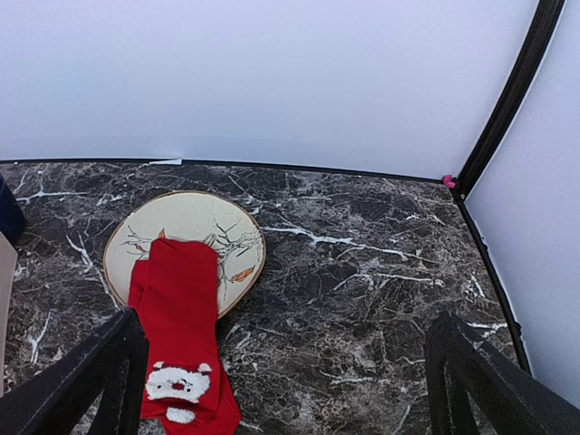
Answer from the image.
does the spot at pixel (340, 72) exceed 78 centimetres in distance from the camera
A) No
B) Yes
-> A)
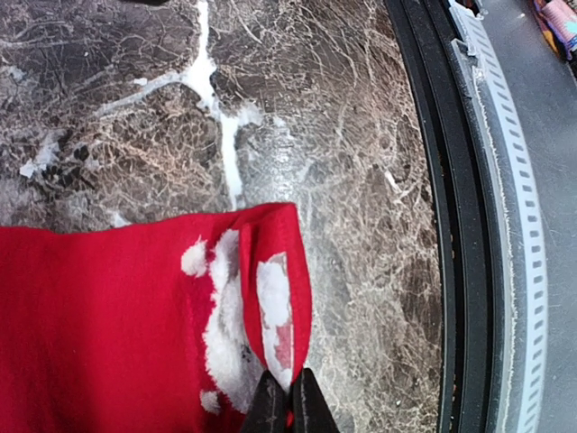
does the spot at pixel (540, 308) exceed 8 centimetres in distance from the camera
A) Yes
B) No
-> A)
